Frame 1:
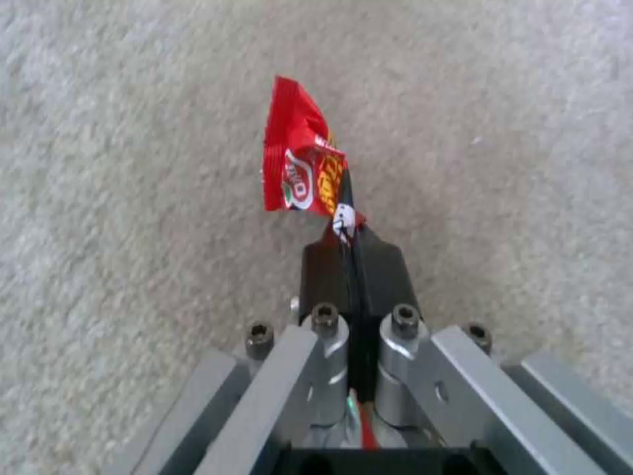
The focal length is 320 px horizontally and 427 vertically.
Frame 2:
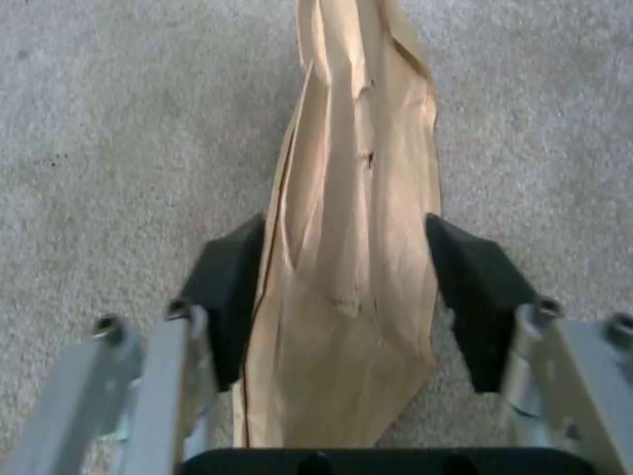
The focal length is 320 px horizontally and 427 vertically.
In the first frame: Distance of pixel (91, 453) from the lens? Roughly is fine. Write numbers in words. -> Eleven centimetres
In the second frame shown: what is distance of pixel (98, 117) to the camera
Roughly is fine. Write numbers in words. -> Twenty-one centimetres
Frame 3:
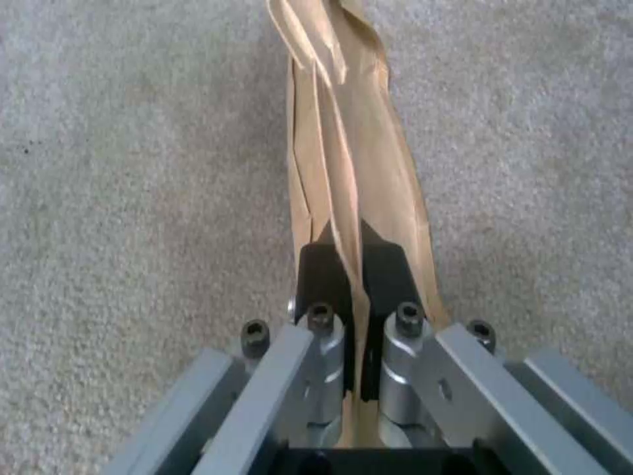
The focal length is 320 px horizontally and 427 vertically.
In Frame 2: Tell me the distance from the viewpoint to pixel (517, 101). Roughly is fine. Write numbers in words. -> Nineteen centimetres
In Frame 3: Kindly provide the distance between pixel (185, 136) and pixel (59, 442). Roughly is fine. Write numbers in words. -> Thirteen centimetres
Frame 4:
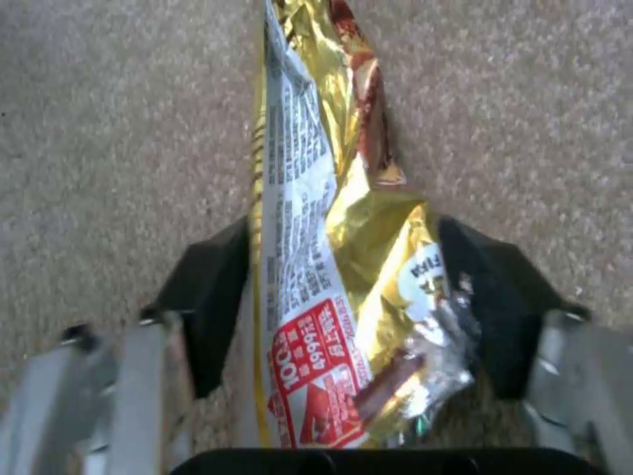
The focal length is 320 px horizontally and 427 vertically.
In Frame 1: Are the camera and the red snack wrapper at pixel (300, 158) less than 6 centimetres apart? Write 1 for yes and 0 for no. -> 0
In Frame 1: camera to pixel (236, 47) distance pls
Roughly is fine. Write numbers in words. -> Sixteen centimetres
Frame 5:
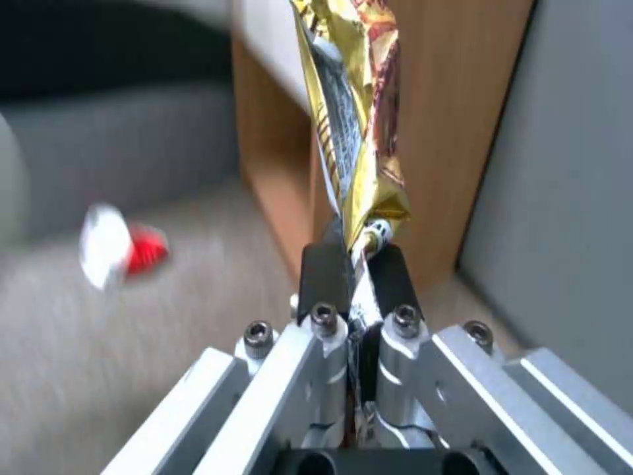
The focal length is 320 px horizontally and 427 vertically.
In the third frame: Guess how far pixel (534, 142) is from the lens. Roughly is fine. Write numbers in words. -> Seventeen centimetres
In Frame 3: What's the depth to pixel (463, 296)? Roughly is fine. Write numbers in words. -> Fifteen centimetres
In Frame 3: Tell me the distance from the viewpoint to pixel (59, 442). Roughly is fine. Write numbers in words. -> Fourteen centimetres
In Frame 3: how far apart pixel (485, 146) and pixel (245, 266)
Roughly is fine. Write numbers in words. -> Thirteen centimetres
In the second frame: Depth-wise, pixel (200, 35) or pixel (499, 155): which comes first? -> Pixel (499, 155)
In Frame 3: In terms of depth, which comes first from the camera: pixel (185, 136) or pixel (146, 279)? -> Pixel (146, 279)
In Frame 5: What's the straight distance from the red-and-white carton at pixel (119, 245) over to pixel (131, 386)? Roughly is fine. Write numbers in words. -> Twenty-two centimetres
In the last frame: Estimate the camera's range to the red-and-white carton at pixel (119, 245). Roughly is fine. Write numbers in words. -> Sixty centimetres
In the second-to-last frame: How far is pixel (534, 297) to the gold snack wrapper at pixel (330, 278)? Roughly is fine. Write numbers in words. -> Six centimetres
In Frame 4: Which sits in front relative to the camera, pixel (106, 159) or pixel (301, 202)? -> Pixel (301, 202)
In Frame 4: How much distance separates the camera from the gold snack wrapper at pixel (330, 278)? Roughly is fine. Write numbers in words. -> Eleven centimetres
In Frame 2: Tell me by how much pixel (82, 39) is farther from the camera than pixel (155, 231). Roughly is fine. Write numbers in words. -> Five centimetres
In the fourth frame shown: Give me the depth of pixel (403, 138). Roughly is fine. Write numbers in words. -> Fifteen centimetres
